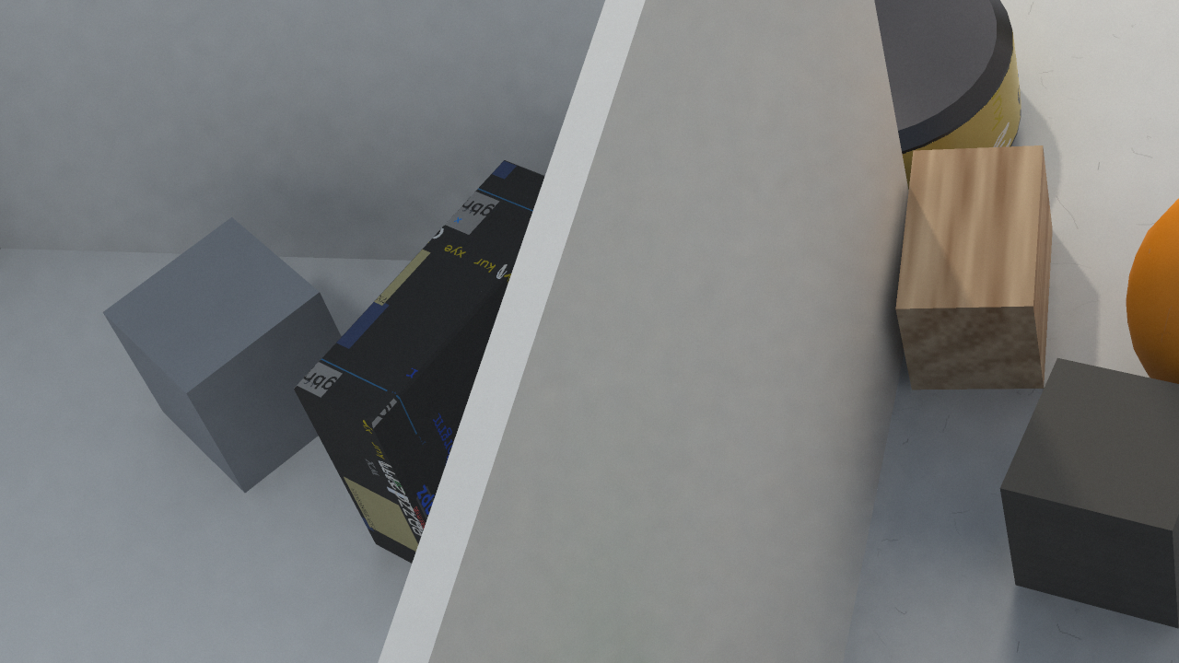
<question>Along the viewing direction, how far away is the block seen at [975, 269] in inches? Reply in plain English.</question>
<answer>Relative to the camera, the block seen at [975, 269] sits at a depth of 22.2 inches.</answer>
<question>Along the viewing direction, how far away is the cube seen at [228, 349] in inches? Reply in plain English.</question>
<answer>Relative to the camera, the cube seen at [228, 349] sits at a depth of 23.1 inches.</answer>
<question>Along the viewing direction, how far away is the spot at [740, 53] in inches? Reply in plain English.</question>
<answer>Relative to the camera, the spot at [740, 53] sits at a depth of 16.9 inches.</answer>
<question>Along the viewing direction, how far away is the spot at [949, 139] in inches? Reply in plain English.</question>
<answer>Relative to the camera, the spot at [949, 139] sits at a depth of 23.7 inches.</answer>
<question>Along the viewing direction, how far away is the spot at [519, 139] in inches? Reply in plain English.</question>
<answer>Relative to the camera, the spot at [519, 139] sits at a depth of 23.7 inches.</answer>
